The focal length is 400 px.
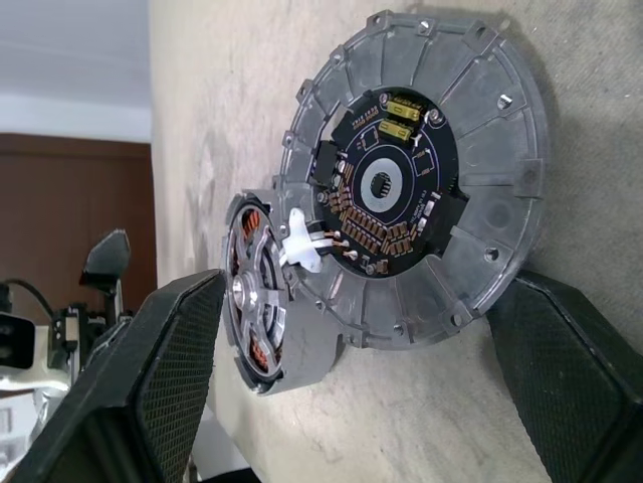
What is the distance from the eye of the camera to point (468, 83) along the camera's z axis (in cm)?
8.5

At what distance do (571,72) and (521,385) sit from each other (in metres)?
0.070

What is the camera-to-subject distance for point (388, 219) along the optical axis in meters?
0.106

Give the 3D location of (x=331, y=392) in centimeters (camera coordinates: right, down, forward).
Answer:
(0.6, 7.2, 19.2)

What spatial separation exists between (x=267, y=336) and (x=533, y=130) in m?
0.124

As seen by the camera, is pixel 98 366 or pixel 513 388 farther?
pixel 513 388

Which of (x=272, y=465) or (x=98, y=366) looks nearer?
(x=98, y=366)

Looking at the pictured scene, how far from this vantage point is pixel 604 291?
3.41 inches

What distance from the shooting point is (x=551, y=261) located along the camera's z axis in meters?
0.097

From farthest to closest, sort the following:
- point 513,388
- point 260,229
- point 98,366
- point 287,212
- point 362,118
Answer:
point 260,229
point 287,212
point 362,118
point 513,388
point 98,366

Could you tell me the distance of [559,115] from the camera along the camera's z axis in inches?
3.63

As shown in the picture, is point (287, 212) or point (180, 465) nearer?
point (180, 465)

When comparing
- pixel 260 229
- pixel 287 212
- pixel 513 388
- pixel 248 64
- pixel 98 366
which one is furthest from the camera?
pixel 248 64

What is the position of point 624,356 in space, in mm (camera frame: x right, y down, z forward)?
(48, 18, 62)

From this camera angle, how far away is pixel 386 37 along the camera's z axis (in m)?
0.101

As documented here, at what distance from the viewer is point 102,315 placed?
34.3cm

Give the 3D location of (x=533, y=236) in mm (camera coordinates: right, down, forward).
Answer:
(42, -1, 77)

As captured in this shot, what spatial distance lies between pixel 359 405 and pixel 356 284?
0.274ft

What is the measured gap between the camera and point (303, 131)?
5.09 inches

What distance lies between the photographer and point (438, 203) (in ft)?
0.305

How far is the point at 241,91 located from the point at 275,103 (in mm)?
63

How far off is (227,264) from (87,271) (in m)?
0.197
